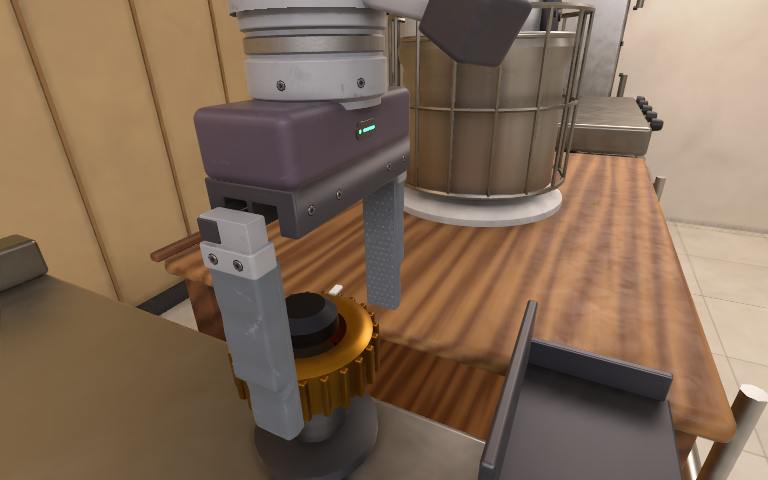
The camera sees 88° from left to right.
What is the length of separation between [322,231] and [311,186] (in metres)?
0.639

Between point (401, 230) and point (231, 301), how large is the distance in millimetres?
139

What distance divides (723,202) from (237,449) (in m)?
3.453

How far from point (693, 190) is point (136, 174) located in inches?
134.82

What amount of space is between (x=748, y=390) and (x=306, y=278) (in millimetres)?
567

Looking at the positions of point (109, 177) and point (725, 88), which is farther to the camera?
point (725, 88)

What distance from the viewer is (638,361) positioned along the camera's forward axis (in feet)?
1.466

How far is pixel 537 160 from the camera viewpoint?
79.4 centimetres

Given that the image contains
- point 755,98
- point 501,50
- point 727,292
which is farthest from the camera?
point 755,98

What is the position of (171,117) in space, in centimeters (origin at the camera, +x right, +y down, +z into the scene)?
(-102.2, -58.9, 192.4)

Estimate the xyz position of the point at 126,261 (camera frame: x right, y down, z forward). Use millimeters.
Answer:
(-1190, 99, 1848)

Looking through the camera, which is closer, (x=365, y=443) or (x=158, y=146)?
(x=365, y=443)

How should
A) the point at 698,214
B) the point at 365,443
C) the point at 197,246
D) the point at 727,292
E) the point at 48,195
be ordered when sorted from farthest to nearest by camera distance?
the point at 698,214
the point at 727,292
the point at 48,195
the point at 197,246
the point at 365,443

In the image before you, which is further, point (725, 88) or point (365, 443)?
point (725, 88)

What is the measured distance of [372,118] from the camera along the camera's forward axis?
0.188 m

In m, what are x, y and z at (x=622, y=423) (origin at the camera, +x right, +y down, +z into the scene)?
(0.215, 0.165, 0.360)

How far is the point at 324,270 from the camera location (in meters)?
0.647

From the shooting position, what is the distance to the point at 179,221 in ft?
6.765

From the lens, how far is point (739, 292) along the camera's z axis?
207.6cm

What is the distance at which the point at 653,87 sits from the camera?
2.664 m

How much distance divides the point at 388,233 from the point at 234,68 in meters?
2.304

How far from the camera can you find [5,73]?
4.455ft

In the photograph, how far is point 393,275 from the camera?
284 mm
